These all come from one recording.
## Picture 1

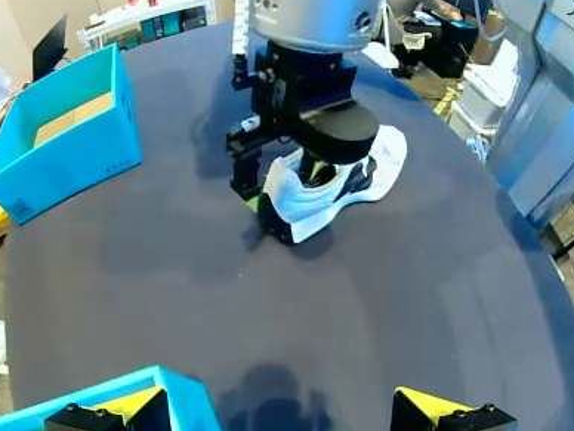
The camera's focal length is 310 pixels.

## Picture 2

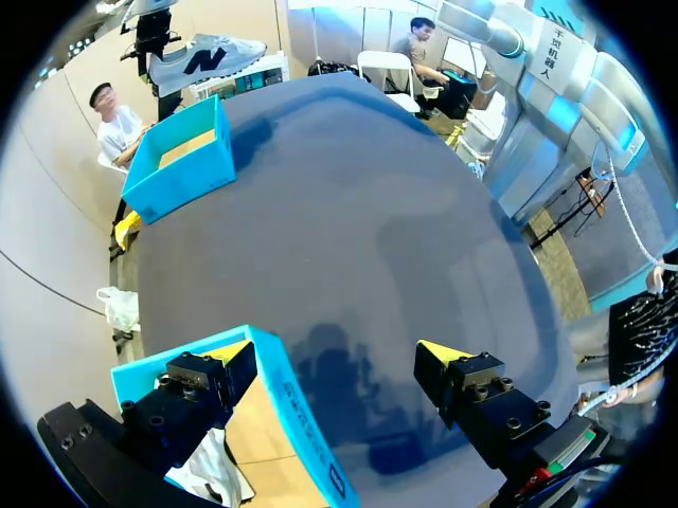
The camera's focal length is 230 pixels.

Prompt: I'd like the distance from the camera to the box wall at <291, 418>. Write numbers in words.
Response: Twenty-one centimetres

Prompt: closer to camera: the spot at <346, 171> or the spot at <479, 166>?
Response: The spot at <346, 171>

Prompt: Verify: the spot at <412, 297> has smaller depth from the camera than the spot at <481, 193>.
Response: Yep

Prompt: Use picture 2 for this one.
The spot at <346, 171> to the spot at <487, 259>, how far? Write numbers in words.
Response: Forty centimetres

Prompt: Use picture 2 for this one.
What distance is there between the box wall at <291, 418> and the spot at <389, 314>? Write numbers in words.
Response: Twenty-four centimetres

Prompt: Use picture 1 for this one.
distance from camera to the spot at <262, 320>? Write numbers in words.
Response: Thirty-eight centimetres

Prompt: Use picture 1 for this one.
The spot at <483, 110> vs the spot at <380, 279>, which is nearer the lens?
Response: The spot at <380, 279>

